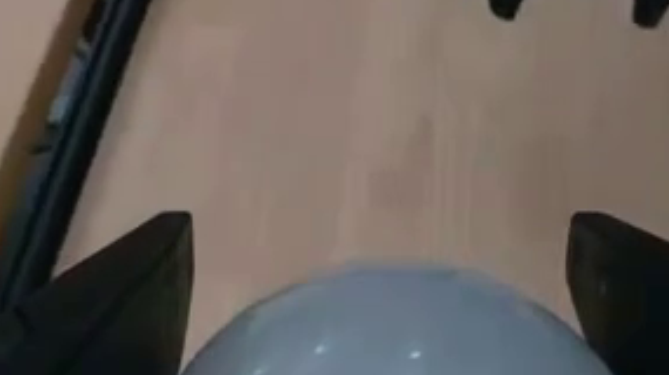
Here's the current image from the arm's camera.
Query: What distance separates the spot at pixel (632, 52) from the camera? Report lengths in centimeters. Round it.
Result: It's roughly 39cm from the lens.
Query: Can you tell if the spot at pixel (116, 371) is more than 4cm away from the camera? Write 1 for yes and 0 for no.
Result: 1
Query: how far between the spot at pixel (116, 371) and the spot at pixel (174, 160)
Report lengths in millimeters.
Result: Close to 387mm.
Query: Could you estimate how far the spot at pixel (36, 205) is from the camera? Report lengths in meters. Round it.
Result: The camera is 0.46m from the spot at pixel (36, 205).
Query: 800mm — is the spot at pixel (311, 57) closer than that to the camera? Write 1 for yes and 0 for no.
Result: 1
